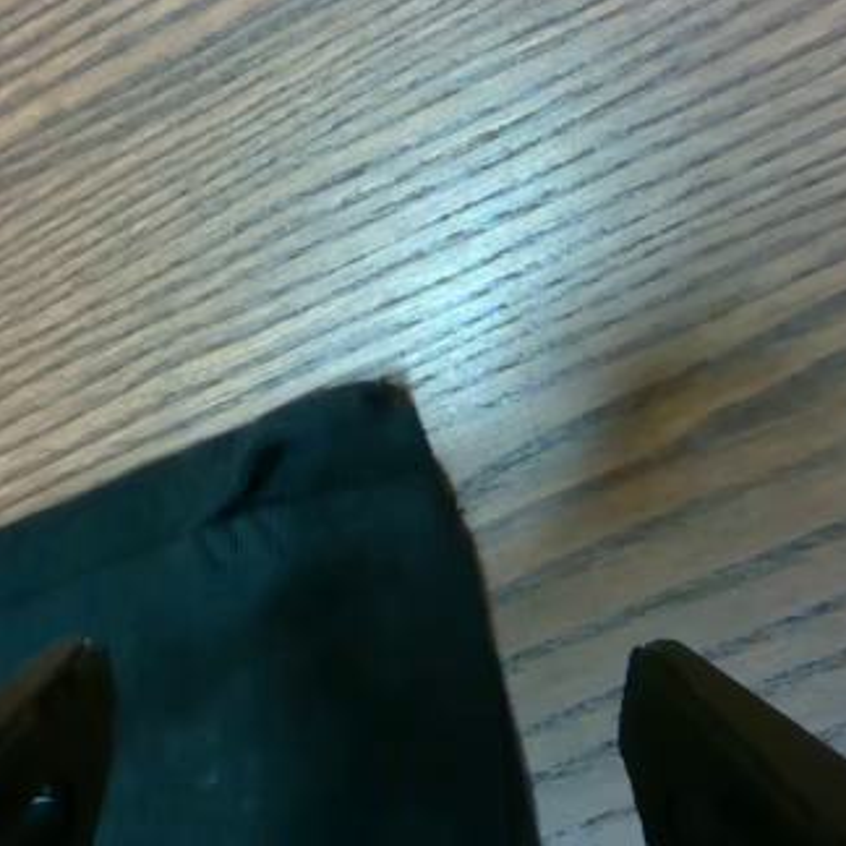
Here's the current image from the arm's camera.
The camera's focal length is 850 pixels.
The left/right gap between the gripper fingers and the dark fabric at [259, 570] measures 2.0 centimeters left.
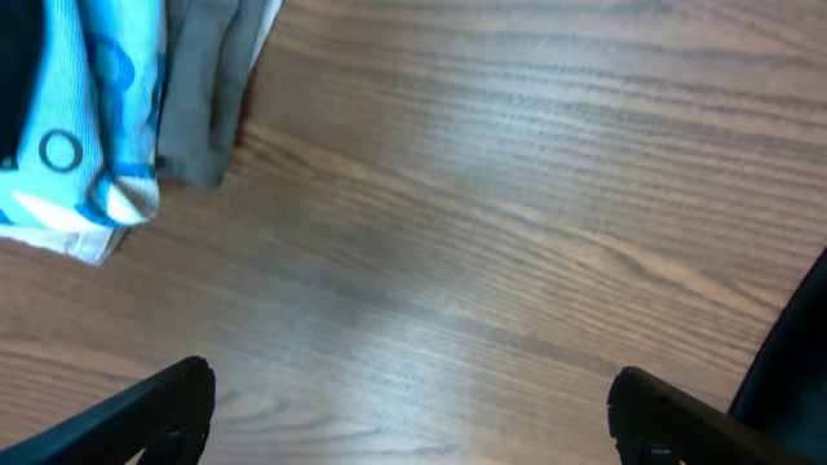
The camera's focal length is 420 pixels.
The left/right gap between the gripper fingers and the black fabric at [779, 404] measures 22.9 centimeters right.
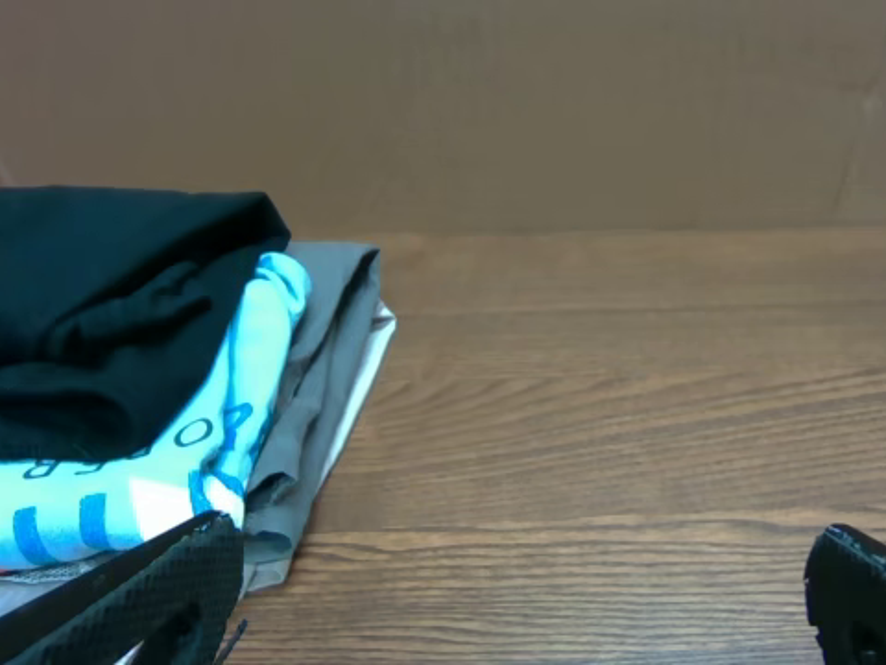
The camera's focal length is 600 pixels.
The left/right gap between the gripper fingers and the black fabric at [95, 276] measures 19.8 centimeters left.
